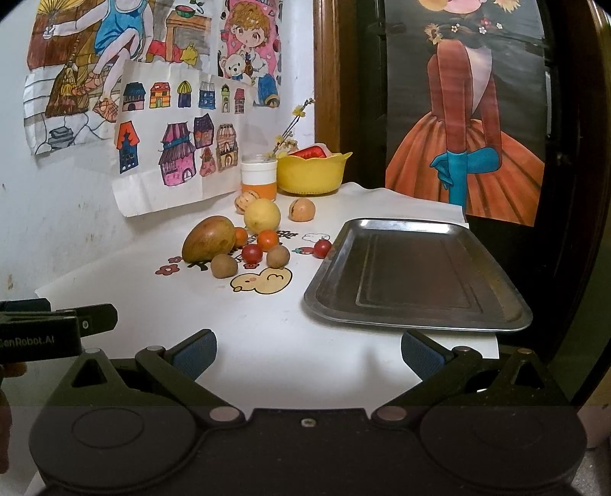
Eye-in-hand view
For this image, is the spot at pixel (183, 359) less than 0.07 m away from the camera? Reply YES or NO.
NO
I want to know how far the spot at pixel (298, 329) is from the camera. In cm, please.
Roughly 23.1 cm.
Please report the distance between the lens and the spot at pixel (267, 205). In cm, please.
Roughly 41.7 cm.
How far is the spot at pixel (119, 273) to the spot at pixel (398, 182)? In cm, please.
Around 90.8 cm, point to point.
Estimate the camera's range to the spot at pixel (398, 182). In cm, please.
Approximately 95.7 cm.
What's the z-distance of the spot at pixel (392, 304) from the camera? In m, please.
0.256 m from the camera.
